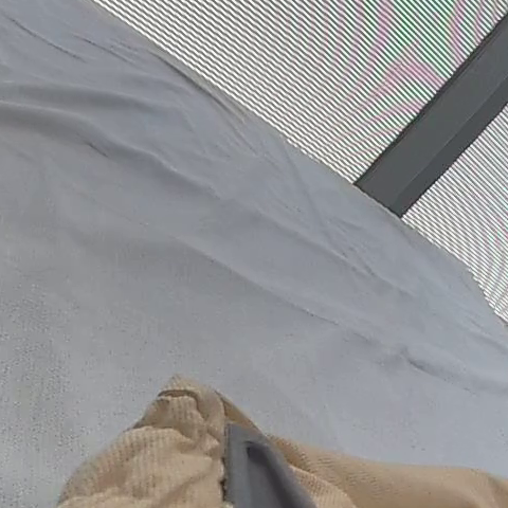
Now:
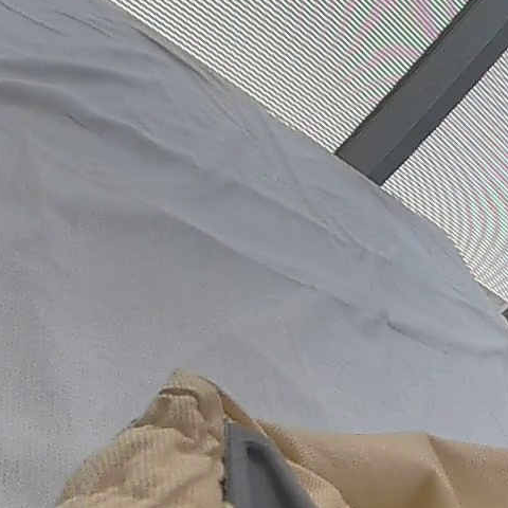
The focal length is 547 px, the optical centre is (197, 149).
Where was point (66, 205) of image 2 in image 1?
[84, 236]
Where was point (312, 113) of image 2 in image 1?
[331, 143]
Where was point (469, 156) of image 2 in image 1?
[489, 187]
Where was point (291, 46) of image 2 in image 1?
[311, 75]
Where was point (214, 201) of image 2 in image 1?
[233, 233]
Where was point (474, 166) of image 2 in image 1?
[494, 198]
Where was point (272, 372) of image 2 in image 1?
[291, 410]
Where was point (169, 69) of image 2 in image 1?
[189, 97]
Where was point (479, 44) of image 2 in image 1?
[500, 75]
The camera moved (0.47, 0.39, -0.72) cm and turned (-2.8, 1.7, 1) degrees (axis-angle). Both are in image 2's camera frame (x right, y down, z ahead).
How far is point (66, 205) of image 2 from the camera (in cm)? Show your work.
Same point in image 1: (84, 236)
Lens distortion: small
Corrected for the turn = (84, 236) rotated by (2.8, -1.7, -1) degrees = (69, 211)
Shift in y = 211 - 205 = 6 px, too small to triangulate
Depth by eye: about 42.3 cm
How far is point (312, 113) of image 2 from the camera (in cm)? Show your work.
Same point in image 1: (331, 143)
Lens distortion: small
Corrected for the turn = (331, 143) rotated by (2.8, -1.7, -1) degrees = (314, 114)
Shift in x = 314 - 312 = 2 px, too small to triangulate
Depth by eye: about 148.7 cm
